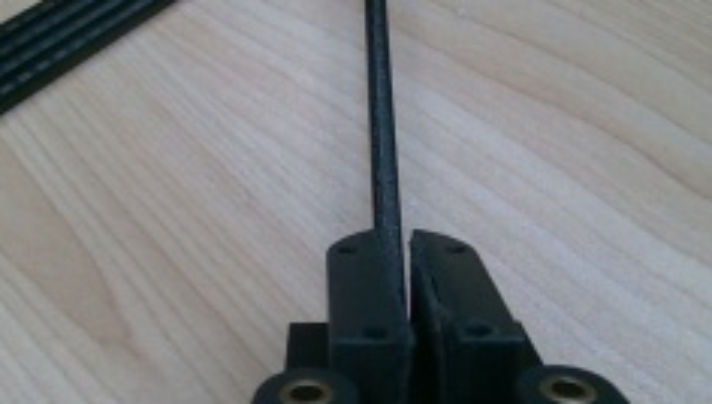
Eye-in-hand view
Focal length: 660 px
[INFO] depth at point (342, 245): 98 mm
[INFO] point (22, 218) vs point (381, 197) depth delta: 23 mm
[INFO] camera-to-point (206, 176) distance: 142 mm
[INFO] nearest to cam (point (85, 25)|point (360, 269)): point (360, 269)
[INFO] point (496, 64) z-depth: 161 mm
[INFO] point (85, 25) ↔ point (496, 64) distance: 100 mm
